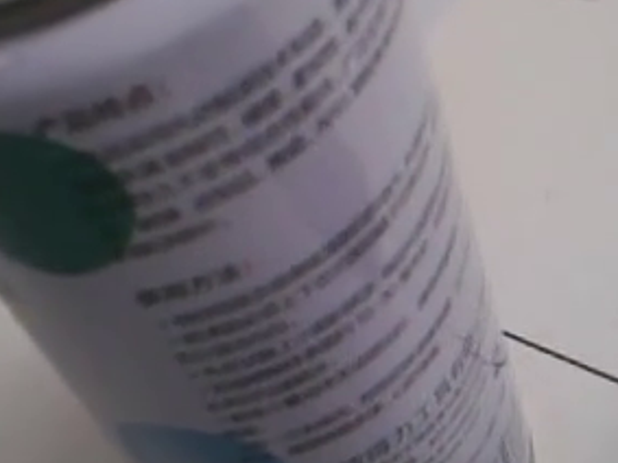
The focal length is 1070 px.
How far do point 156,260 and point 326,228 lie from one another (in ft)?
0.059

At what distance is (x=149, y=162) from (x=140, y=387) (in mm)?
36

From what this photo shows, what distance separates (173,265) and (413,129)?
0.103 ft

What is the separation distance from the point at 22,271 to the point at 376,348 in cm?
4.2

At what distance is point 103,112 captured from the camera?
0.295ft

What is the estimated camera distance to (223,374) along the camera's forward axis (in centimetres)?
11.9

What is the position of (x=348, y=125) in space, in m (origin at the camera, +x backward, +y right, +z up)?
(-0.106, 0.004, 0.010)

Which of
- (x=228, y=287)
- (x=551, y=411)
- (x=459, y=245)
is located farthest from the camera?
(x=551, y=411)

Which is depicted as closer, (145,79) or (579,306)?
(145,79)

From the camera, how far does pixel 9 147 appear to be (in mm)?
92

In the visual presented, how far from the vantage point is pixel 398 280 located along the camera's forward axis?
0.124 meters

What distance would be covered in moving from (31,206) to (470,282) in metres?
0.066

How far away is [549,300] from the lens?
213 mm

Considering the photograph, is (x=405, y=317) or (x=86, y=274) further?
(x=405, y=317)

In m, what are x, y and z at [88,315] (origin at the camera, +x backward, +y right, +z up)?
(-0.112, -0.023, -0.009)

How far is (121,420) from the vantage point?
0.433 feet

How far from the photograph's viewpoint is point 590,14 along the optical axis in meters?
0.261

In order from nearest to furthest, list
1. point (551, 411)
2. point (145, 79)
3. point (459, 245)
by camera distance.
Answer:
point (145, 79), point (459, 245), point (551, 411)

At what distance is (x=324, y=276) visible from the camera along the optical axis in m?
0.115

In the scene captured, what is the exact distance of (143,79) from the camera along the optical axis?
8.9 centimetres

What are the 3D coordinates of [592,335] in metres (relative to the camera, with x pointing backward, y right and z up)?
(-0.206, 0.052, -0.019)

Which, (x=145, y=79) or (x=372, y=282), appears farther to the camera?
(x=372, y=282)
